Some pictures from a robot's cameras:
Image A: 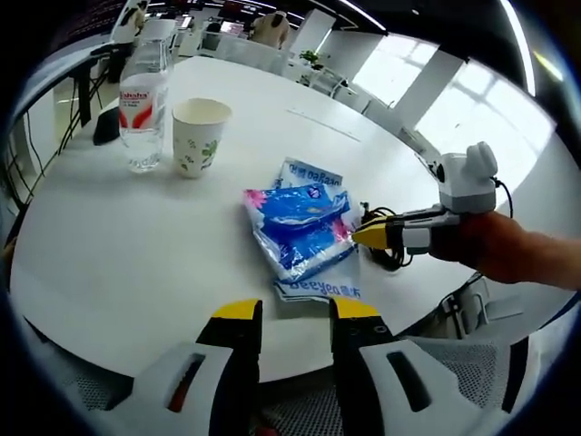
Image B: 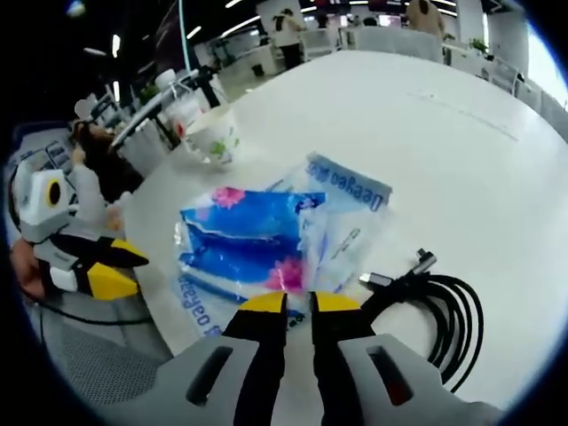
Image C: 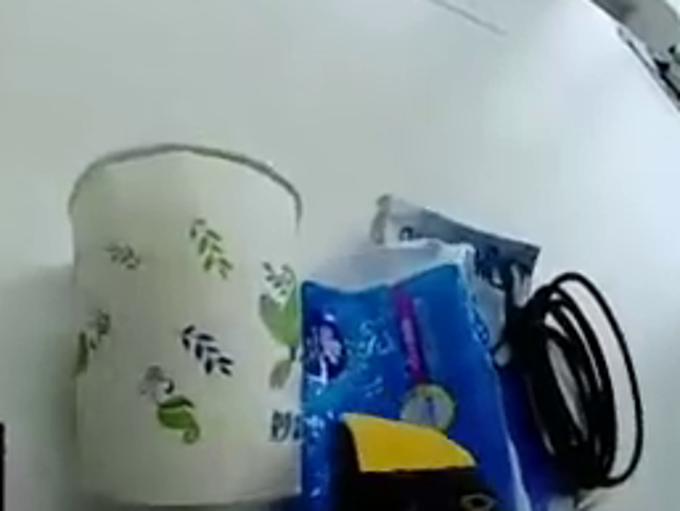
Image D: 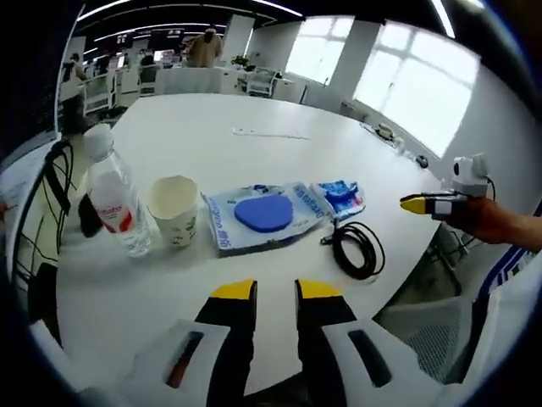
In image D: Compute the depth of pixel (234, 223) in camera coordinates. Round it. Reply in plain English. It's roughly 28 centimetres from the lens.
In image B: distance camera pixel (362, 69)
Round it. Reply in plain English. It's 44 centimetres away.
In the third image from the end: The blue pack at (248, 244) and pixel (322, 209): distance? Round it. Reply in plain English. That's roughly 7 centimetres.
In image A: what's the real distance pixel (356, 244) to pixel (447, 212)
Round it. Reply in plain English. Around 13 centimetres.
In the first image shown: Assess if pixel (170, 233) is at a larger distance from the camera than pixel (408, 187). no
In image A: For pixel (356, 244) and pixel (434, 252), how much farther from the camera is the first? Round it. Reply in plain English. It's 8 centimetres farther away.
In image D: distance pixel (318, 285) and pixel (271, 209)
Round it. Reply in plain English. The distance is about 23 centimetres.
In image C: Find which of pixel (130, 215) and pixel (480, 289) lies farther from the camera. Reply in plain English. Pixel (480, 289) is more distant.
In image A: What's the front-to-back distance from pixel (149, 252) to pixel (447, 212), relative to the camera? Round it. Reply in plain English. Pixel (447, 212) is farther by 3 centimetres.
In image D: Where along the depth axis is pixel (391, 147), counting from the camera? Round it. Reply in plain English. It's roughly 120 centimetres from the lens.
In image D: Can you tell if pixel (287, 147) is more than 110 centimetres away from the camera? no
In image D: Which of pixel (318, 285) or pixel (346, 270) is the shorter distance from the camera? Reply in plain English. The closer one is pixel (318, 285).
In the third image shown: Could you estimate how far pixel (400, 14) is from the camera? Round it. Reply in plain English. I'd say 44 centimetres.
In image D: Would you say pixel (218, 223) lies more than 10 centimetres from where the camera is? yes
